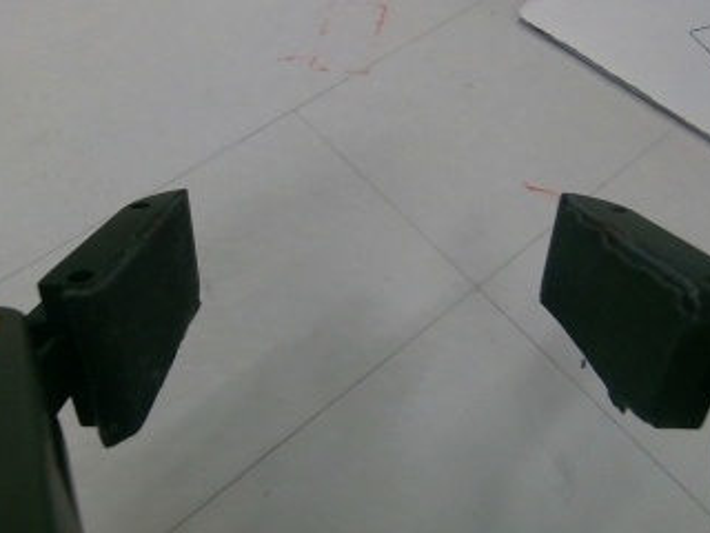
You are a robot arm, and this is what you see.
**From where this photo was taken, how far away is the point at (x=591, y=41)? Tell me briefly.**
The camera is 18.5 cm from the point at (x=591, y=41).

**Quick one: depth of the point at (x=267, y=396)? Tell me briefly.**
About 12.7 cm from the camera.

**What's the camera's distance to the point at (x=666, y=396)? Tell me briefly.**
Looks like 7.7 cm.

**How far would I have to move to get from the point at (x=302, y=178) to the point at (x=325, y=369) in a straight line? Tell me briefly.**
Best guess: 6.5 cm.

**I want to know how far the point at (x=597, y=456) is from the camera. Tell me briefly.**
Maybe 11.9 cm.

